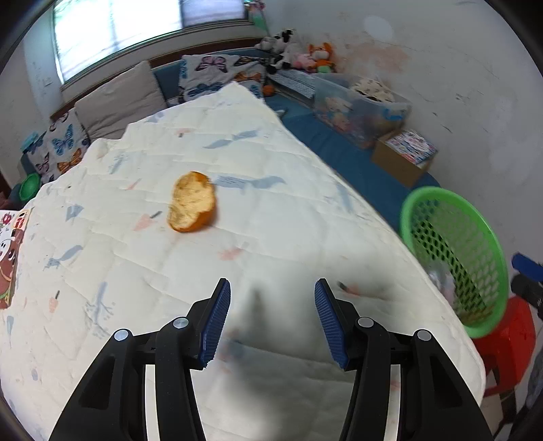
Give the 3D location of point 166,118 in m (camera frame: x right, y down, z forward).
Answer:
(-0.215, -0.233, 0.347)

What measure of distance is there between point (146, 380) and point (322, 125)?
3.569 feet

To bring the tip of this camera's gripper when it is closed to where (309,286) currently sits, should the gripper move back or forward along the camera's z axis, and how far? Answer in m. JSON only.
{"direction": "forward", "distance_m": 0.035}

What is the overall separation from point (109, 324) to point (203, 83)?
139.9cm

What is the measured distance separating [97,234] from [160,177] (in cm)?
11.8

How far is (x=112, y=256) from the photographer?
0.593ft

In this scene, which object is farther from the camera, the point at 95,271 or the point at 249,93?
the point at 249,93

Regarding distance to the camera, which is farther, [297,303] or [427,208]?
[427,208]

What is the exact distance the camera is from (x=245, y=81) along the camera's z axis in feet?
3.620

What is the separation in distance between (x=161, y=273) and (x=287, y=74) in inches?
55.99

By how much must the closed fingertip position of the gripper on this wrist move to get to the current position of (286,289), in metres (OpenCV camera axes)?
(0.013, 0.013, 0.035)

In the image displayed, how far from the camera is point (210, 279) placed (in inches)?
6.72

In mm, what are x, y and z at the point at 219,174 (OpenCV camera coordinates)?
(-64, -70, 248)

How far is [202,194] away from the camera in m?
0.212

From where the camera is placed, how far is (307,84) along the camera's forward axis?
962 millimetres

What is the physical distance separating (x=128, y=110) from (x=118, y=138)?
193mm

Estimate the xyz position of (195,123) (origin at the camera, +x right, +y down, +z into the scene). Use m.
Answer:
(-0.139, -0.200, 0.334)

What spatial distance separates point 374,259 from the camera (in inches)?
6.99

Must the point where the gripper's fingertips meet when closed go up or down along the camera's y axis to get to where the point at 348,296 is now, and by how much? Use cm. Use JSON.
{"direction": "down", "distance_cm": 2.0}

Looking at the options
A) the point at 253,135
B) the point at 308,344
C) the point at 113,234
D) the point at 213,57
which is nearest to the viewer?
the point at 308,344

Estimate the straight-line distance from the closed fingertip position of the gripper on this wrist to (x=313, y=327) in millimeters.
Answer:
54

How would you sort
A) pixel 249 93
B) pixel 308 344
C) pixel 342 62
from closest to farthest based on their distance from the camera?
pixel 308 344
pixel 249 93
pixel 342 62

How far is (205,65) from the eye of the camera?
98.9 centimetres

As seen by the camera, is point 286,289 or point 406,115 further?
point 406,115

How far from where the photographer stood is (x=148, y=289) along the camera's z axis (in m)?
0.162

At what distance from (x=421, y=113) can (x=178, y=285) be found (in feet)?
3.498

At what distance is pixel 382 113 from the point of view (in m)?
0.643
